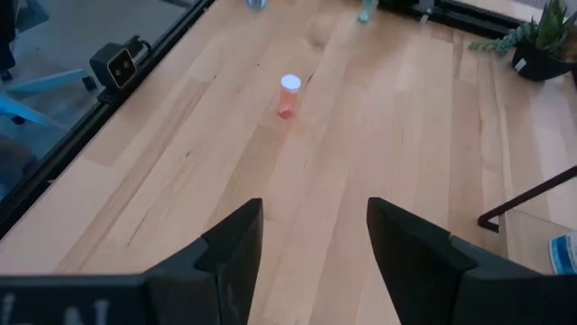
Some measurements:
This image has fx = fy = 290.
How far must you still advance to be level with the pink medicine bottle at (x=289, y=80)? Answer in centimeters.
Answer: 30.6
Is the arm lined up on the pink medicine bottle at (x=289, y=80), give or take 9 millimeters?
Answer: no
